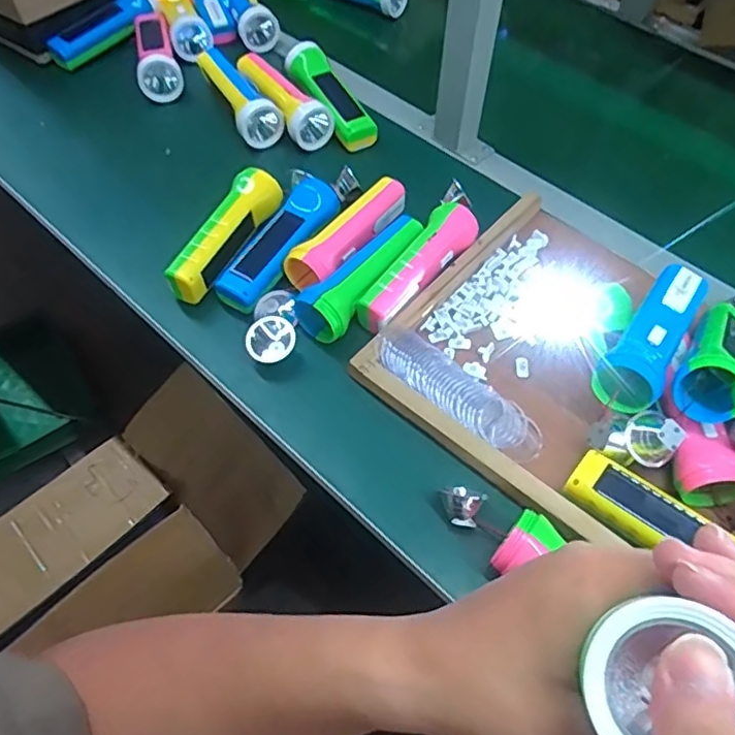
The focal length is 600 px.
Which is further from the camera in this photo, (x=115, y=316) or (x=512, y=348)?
(x=115, y=316)

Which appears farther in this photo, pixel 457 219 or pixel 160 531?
pixel 160 531

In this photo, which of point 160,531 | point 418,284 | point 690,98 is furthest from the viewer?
point 690,98

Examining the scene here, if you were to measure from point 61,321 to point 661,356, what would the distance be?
58.13 inches

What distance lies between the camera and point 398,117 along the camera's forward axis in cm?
75.1

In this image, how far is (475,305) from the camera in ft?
1.924

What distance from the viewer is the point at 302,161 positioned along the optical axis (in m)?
0.744

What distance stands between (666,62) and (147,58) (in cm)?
76.4

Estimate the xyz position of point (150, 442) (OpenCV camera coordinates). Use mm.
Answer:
(-348, 120, 971)

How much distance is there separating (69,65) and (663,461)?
0.862m

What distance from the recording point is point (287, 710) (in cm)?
23.8

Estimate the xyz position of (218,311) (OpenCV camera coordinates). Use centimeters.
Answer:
(-14.6, -5.5, 59.5)

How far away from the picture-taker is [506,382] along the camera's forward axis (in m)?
0.542

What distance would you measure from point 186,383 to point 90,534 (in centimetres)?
26.3

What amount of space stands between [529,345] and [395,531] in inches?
8.49

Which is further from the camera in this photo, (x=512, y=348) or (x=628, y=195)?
(x=628, y=195)

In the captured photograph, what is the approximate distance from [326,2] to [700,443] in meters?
0.875

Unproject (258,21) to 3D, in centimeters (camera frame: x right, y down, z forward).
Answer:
(-14.8, -47.2, 83.1)

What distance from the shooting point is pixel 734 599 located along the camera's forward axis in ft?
0.574

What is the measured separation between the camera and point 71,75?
0.814m

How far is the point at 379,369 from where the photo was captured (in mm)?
539

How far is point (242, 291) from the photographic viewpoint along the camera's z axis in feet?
1.872

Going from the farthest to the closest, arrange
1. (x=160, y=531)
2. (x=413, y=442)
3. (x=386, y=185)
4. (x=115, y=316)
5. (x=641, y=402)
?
(x=115, y=316), (x=160, y=531), (x=386, y=185), (x=413, y=442), (x=641, y=402)
